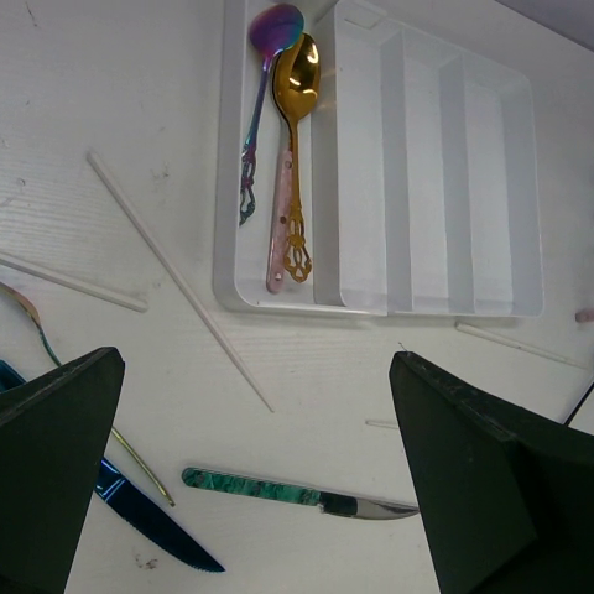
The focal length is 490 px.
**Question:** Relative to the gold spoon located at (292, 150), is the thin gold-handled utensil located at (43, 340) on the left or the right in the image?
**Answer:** left

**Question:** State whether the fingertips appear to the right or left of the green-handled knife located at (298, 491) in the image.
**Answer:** left

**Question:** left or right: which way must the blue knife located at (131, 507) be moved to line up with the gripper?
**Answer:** right

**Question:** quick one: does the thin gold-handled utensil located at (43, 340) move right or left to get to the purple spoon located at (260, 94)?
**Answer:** right

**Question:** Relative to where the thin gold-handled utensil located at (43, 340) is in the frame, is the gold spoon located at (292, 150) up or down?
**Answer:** up

